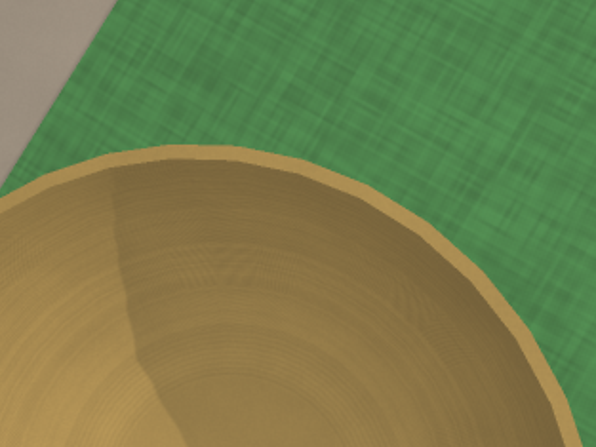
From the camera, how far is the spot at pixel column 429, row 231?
About 16.6 cm

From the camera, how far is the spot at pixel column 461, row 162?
About 22.5 cm

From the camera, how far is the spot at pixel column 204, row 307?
About 21.7 cm

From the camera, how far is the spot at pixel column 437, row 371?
About 19.6 cm

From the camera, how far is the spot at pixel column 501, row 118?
About 22.5 cm

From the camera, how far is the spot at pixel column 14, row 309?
About 20.3 cm

